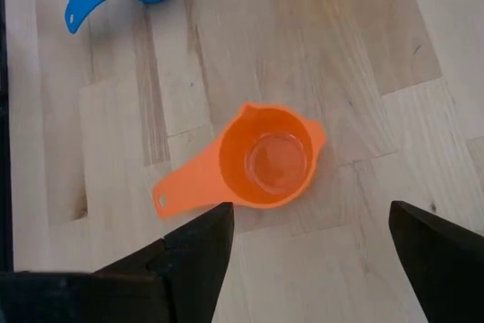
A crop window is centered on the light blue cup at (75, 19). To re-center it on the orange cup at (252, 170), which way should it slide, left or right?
Right
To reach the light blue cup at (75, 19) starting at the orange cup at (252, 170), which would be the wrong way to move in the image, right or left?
Right
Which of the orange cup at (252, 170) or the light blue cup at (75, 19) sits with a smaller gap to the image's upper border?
The light blue cup
